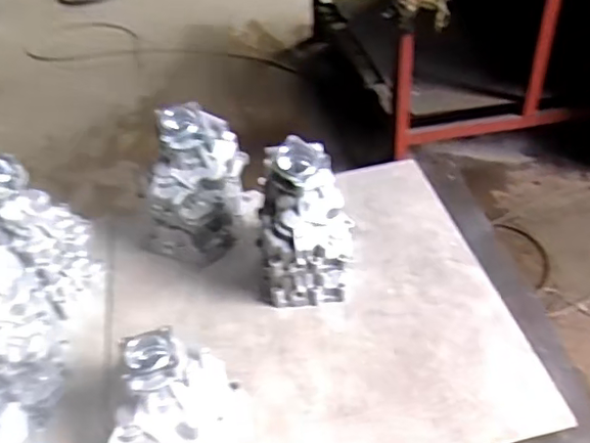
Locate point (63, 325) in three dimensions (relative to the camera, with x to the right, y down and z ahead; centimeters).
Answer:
(-47.4, 21.4, 124.0)

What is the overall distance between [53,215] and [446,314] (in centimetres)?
81.7

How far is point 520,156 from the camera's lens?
2.08 meters

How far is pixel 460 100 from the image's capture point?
2031mm

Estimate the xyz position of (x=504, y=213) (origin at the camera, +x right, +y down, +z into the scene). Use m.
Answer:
(0.672, -0.026, 1.926)

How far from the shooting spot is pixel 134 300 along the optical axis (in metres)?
1.31

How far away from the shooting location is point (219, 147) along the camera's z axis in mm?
1304

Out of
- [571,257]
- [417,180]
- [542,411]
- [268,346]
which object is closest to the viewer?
[542,411]

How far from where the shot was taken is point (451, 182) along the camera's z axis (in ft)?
4.79

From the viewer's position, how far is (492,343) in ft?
3.68

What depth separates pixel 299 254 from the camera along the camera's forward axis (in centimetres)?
113.1

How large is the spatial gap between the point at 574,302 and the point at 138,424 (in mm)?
1284

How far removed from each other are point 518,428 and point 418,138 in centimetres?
133.3

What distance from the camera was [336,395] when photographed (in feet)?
3.56

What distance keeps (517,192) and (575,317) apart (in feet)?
1.61

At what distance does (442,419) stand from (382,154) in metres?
1.28

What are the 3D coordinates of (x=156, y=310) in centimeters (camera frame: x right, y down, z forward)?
(-29.5, 19.0, 129.0)

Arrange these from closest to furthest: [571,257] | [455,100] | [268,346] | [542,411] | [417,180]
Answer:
1. [542,411]
2. [268,346]
3. [417,180]
4. [571,257]
5. [455,100]

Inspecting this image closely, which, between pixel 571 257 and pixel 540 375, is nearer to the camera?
pixel 540 375

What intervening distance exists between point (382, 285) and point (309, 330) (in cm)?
18.0

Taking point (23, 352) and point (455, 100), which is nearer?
point (23, 352)

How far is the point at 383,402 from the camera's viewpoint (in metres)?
1.05

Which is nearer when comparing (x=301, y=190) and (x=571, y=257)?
(x=301, y=190)
